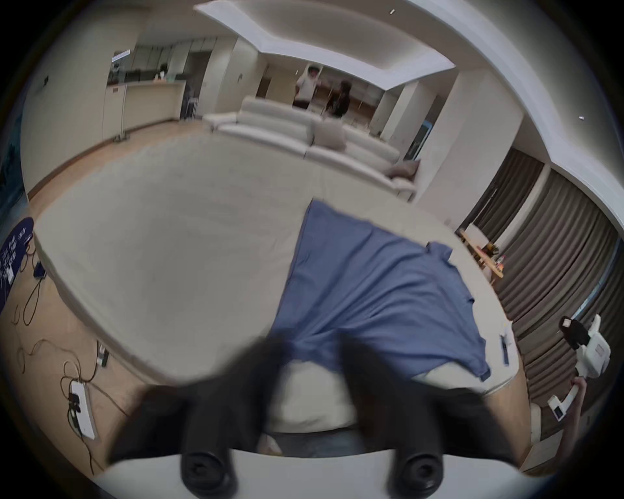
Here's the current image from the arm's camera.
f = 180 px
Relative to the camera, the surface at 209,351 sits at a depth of 19.6 cm.
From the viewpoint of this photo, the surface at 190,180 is 45.1 cm away.
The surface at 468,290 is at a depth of 55.2 cm.
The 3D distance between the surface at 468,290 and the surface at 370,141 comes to 230.3 cm.
